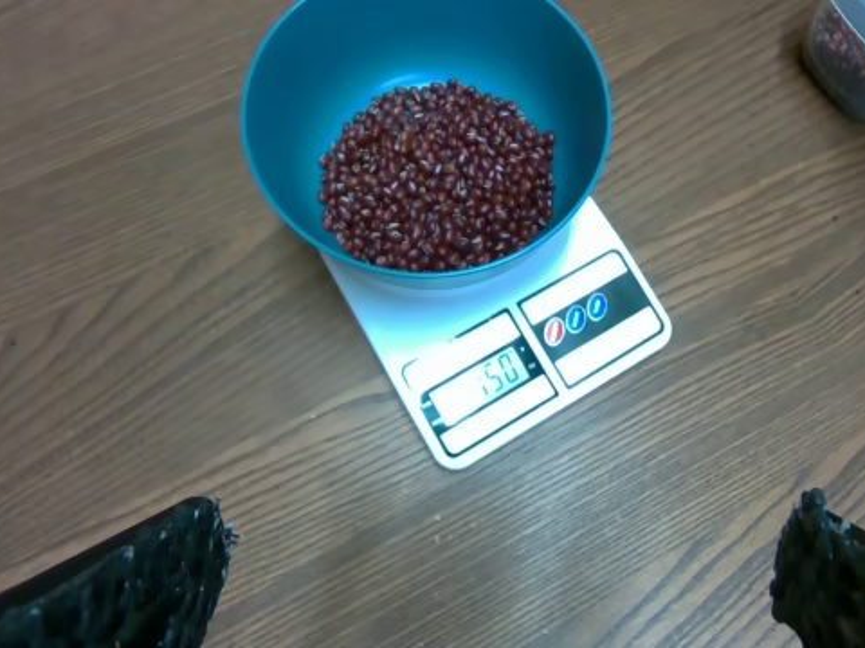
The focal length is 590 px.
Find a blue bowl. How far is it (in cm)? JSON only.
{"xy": [348, 51], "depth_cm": 31.1}
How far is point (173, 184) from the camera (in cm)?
35.7
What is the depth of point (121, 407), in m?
0.318
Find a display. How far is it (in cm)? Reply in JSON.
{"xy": [476, 387], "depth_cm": 31.6}
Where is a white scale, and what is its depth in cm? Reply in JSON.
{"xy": [496, 350], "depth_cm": 32.1}
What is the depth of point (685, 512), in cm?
32.1
